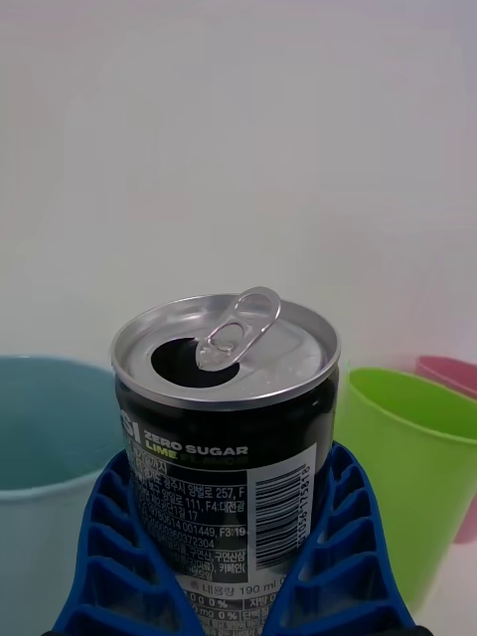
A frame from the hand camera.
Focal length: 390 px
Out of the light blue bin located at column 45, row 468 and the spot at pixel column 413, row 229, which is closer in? The light blue bin located at column 45, row 468.
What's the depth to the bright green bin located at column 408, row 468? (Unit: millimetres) 360 mm.
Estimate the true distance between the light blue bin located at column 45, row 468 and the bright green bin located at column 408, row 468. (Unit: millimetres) 327 mm.
